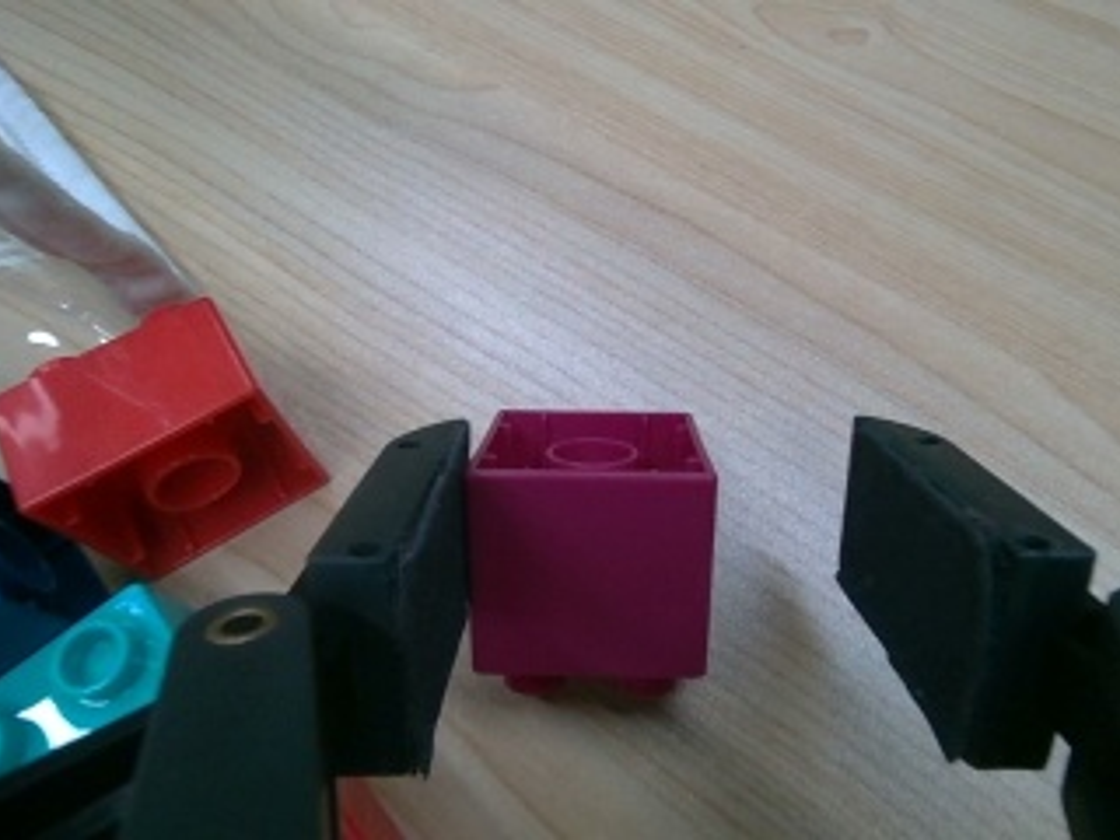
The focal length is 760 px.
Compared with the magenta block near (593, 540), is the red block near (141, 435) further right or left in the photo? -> Left.
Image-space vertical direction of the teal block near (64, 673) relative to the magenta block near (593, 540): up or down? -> Down.
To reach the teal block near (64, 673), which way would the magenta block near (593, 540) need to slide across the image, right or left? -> Left.
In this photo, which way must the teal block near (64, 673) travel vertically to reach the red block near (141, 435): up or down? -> Up.
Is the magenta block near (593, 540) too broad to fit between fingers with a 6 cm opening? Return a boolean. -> False
